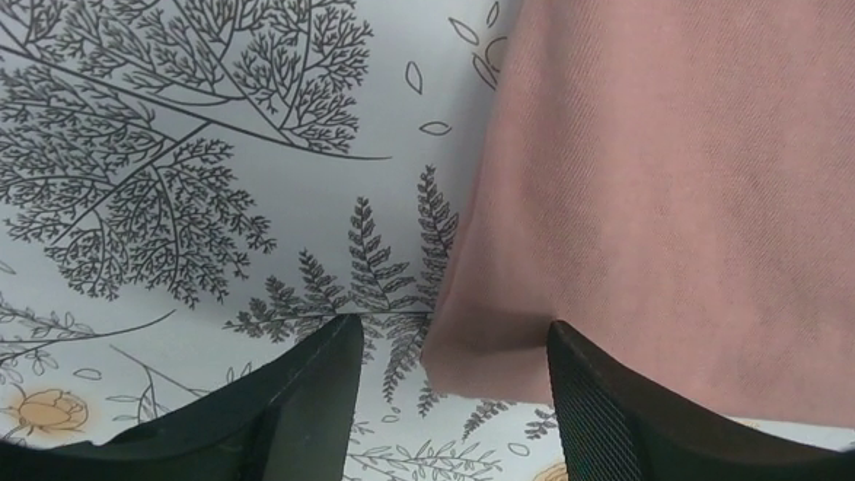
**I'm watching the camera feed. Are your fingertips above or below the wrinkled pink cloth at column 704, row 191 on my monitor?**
below

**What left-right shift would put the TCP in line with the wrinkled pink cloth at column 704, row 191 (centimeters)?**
6.3 to the right

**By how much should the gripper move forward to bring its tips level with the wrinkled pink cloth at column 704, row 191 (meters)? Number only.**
0.023

